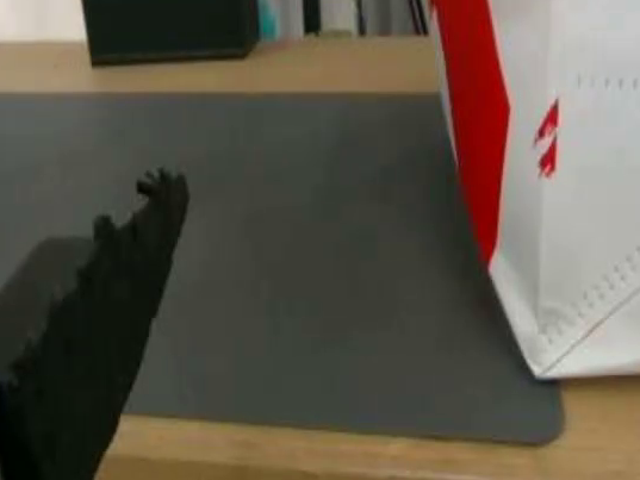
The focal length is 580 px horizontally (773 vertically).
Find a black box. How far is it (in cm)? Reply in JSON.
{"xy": [185, 5], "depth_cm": 74.8}
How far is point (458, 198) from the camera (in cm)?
45.4
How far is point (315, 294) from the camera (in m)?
0.36
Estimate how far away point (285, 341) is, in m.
0.32
